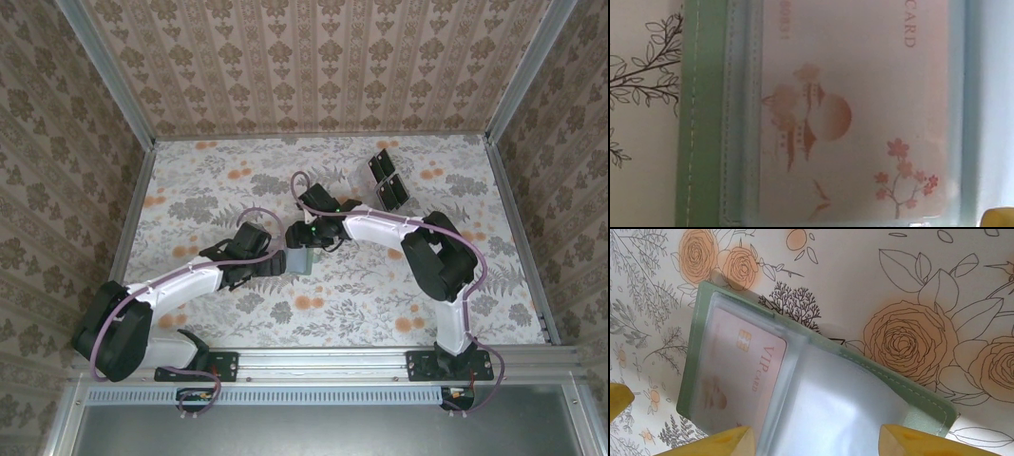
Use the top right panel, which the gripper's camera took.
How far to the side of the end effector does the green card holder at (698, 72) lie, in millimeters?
25 millimeters left, more or less.

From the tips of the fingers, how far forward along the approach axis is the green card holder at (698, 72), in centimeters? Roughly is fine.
About 4 centimeters.

